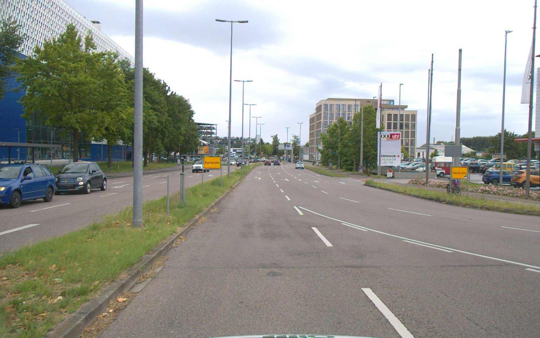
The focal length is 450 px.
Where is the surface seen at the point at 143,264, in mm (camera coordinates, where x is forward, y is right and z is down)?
(6468, -1863, 1336)

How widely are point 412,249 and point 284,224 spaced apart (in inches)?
168

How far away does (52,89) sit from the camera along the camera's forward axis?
41602 mm

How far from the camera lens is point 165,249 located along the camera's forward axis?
25.6 ft

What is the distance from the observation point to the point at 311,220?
1329 centimetres

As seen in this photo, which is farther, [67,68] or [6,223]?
[67,68]

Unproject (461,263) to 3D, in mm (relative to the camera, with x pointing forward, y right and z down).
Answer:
(7649, 3154, 1560)

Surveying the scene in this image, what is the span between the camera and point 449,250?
8.85 metres

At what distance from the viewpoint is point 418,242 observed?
978 centimetres

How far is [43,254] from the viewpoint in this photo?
6.60m

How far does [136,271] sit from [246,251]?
8.04ft

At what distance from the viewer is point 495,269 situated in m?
7.22

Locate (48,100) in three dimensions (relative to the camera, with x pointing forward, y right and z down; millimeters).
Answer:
(41723, -20761, -5717)

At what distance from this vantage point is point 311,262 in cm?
752

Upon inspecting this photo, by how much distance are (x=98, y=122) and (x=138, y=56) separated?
129 ft

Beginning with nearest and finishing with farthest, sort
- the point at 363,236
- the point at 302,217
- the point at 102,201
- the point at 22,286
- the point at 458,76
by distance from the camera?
the point at 22,286, the point at 363,236, the point at 302,217, the point at 102,201, the point at 458,76

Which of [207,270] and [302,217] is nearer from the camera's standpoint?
[207,270]

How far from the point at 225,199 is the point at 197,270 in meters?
13.2

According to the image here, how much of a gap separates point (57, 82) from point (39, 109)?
332cm

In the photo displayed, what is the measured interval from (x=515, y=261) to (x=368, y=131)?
60.0 metres

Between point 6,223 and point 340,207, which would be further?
point 340,207

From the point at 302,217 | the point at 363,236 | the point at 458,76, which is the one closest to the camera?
the point at 363,236

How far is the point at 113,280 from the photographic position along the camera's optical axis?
548cm
